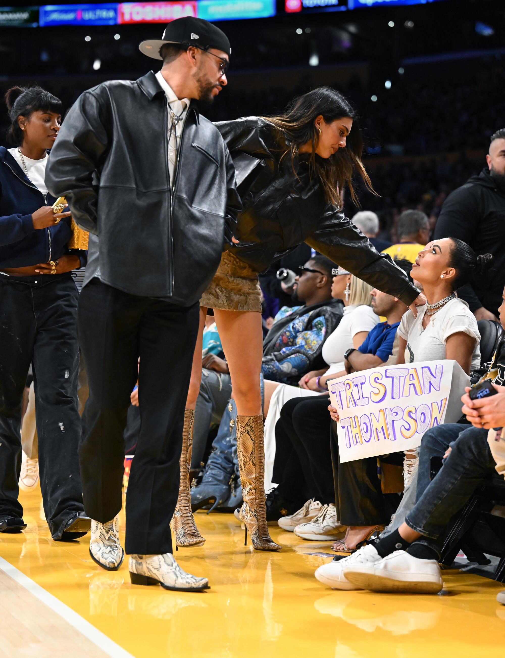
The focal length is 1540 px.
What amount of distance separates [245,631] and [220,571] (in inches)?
60.0

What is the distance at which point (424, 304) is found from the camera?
6.95 metres

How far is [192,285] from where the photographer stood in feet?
15.5

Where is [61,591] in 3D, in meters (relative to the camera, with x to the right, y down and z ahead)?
(-0.60, 0.82, 4.83)

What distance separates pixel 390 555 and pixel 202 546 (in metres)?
1.76

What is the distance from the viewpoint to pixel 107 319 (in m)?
4.73

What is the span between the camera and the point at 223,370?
33.2 feet

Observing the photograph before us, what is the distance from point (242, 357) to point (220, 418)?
12.1ft

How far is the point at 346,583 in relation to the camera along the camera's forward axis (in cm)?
510

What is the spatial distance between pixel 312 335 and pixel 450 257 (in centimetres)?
271

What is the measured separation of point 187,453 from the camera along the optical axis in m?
6.69

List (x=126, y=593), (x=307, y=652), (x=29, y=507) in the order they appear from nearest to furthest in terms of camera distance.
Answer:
1. (x=307, y=652)
2. (x=126, y=593)
3. (x=29, y=507)

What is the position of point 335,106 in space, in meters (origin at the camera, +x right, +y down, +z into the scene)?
(0.34, -0.91, 6.30)

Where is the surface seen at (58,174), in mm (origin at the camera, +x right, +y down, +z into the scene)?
(-590, -467, 4672)

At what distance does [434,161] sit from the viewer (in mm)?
35906

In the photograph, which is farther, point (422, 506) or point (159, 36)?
point (159, 36)

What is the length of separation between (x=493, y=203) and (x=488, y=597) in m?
3.96

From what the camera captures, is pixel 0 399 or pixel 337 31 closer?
pixel 0 399

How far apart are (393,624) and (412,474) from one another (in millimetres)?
1911

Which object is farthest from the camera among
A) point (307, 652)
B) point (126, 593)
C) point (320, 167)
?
point (320, 167)

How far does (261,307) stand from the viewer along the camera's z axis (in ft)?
21.5

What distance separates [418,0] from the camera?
3850 centimetres

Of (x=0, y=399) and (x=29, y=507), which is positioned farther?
(x=29, y=507)
